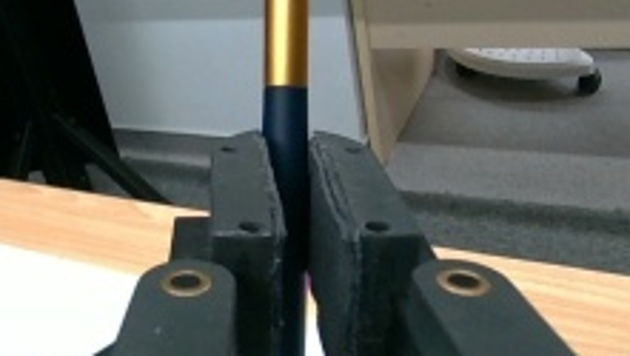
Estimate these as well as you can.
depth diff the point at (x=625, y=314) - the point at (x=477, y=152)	-4 feet.
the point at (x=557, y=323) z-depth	1 foot.
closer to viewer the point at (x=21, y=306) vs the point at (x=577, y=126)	The point at (x=21, y=306).
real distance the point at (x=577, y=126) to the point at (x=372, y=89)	2 feet.
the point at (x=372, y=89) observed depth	5 feet.
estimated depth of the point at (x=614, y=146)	5 feet.
